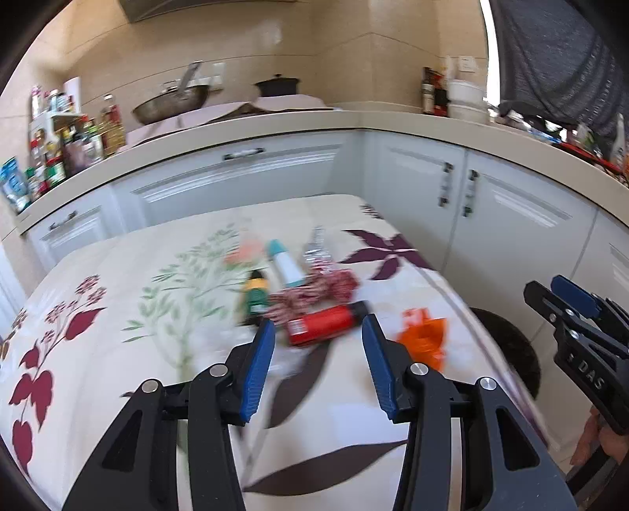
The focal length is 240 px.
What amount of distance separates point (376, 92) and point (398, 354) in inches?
37.89

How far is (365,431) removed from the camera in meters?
0.123

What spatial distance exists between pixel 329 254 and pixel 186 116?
666 mm

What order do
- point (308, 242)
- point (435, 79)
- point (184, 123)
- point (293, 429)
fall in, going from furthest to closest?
point (435, 79), point (184, 123), point (308, 242), point (293, 429)

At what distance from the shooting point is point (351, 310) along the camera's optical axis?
0.610 ft

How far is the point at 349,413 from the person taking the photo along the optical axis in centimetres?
13.5

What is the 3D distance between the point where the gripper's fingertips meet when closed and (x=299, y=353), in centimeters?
6.0

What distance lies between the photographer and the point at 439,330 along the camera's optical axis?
0.143m

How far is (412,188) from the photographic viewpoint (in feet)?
2.119

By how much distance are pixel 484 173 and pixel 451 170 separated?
0.092m

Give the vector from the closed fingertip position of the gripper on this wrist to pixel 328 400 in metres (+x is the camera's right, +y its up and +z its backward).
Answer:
(0.007, -0.057, -0.014)

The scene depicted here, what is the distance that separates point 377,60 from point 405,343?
98.9cm

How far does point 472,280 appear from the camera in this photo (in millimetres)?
547

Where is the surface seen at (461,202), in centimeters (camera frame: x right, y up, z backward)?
(35.5, 15.3, -50.8)

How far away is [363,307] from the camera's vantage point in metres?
0.190

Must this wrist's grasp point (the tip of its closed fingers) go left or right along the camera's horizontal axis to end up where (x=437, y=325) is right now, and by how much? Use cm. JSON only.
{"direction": "right", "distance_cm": 8.1}

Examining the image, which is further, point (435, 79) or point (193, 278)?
point (435, 79)

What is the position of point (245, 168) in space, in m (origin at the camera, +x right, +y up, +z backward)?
(-0.206, 0.269, -0.624)

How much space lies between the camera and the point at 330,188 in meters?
0.793

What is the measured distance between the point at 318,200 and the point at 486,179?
15.21 inches

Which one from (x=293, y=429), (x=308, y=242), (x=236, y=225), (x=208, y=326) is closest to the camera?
(x=293, y=429)

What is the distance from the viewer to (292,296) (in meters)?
0.198

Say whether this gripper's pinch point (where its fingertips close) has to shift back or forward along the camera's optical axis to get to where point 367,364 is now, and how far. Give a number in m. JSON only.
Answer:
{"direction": "forward", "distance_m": 0.036}

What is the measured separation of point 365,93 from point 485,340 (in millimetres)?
958

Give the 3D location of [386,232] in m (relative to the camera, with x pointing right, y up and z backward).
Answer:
(0.097, 0.046, -0.333)

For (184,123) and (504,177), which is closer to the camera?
(504,177)

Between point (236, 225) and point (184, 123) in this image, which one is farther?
point (184, 123)
